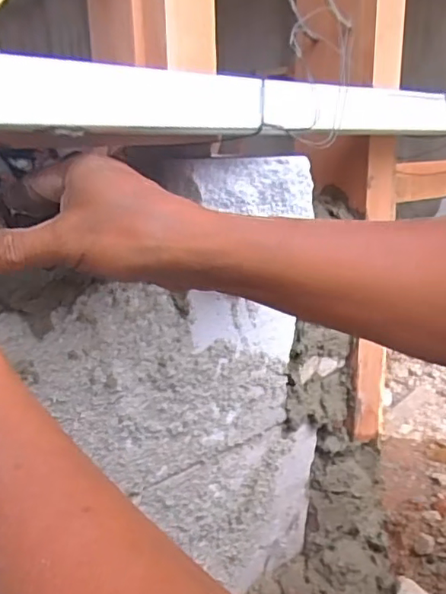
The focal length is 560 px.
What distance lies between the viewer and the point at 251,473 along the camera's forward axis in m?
0.584

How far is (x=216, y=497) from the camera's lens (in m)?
0.556

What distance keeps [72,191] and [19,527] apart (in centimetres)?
19.4

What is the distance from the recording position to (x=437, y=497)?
78.1cm

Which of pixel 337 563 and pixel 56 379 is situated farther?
pixel 337 563

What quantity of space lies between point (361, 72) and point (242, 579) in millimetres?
568

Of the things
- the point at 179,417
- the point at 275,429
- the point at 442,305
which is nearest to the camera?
the point at 442,305

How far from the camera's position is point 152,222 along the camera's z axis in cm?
29.9

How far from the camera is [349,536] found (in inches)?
27.64

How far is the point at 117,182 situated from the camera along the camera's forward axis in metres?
0.314

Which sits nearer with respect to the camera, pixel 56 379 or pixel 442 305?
pixel 442 305

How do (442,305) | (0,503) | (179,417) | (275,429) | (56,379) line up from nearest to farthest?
(0,503) → (442,305) → (56,379) → (179,417) → (275,429)

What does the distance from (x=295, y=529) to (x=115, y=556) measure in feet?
1.781

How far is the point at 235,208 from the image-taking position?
1.374ft

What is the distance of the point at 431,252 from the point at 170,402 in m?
0.274

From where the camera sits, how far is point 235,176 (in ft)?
1.366

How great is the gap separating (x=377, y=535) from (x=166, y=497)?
1.212 ft

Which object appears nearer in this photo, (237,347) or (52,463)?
(52,463)

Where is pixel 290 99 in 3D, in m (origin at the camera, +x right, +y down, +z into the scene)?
(0.049, -0.138, 0.397)

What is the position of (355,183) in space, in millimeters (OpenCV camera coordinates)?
(141, -118, 586)

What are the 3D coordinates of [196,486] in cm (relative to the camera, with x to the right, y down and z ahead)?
(-2.4, 18.3, 53.5)

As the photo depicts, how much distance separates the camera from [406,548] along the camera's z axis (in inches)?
27.92

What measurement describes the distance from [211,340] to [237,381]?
5.6cm
